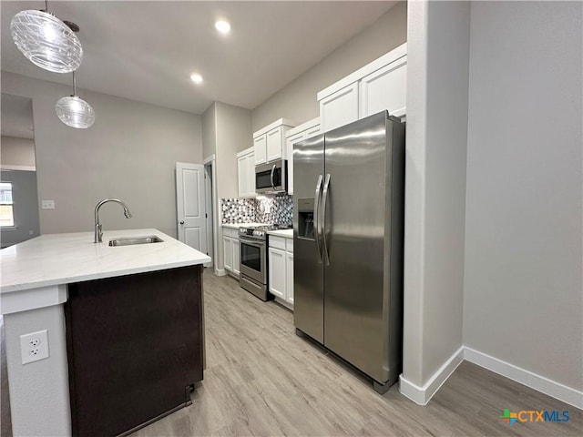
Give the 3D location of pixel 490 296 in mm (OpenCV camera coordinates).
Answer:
(1516, 593, 1844)

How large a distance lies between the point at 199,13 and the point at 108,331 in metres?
2.88

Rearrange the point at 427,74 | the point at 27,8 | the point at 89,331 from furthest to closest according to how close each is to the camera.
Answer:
the point at 27,8
the point at 427,74
the point at 89,331

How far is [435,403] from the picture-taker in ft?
4.99

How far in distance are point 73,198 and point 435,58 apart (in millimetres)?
5183

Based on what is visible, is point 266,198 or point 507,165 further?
point 266,198

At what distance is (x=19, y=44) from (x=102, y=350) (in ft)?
6.67

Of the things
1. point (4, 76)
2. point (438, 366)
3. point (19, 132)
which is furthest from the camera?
point (19, 132)

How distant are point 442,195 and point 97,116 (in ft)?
17.2

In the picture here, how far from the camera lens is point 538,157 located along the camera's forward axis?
5.23 ft

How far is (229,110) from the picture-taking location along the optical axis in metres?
4.64

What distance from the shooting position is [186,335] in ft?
4.94

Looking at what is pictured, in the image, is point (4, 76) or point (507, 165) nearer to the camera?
point (507, 165)

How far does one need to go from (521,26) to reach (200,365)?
10.1ft

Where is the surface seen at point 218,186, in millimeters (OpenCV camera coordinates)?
(-1364, -602, 4504)

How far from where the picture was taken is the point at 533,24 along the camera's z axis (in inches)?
62.0

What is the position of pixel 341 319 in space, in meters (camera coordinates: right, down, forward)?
(0.38, 0.77, 1.85)

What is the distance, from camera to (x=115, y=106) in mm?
4273

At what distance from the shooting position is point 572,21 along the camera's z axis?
144 centimetres

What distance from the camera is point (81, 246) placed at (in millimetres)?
1988

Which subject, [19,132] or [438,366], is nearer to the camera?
[438,366]

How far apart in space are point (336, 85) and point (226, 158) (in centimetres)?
283

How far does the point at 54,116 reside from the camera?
149 inches
